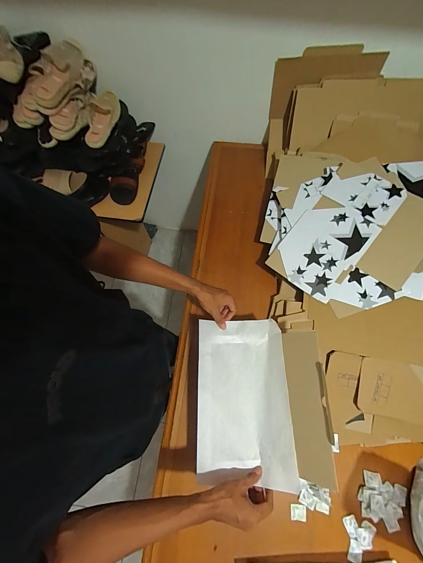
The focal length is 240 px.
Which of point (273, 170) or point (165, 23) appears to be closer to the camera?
point (165, 23)

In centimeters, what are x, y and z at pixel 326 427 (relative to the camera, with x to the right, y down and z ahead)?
(21.5, 27.4, 45.2)

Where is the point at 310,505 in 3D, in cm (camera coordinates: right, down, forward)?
(23.2, 52.8, 56.9)

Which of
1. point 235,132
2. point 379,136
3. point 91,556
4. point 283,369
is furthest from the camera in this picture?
point 235,132

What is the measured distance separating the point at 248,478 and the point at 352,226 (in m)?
0.672

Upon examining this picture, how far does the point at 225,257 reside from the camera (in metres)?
0.834

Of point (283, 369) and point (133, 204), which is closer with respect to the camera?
point (283, 369)

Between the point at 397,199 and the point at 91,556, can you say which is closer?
the point at 91,556

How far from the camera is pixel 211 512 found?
16.51 inches

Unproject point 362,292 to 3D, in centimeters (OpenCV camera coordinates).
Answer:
(40.7, 3.0, 65.3)

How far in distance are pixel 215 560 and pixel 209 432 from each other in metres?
0.297

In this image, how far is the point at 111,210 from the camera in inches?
34.89

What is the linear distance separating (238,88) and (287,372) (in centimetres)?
90.8

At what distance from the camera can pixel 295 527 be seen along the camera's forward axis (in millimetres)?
570

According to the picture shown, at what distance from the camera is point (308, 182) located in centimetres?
74.0

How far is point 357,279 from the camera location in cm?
66.4

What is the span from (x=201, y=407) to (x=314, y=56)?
3.222 ft

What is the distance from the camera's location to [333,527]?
56.4 centimetres

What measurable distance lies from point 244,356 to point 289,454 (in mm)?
210

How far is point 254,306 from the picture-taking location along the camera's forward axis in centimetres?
75.1

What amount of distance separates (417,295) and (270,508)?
605mm

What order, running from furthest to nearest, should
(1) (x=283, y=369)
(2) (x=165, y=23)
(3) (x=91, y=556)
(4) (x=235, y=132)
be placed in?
(4) (x=235, y=132), (2) (x=165, y=23), (1) (x=283, y=369), (3) (x=91, y=556)

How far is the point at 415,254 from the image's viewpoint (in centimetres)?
64.0
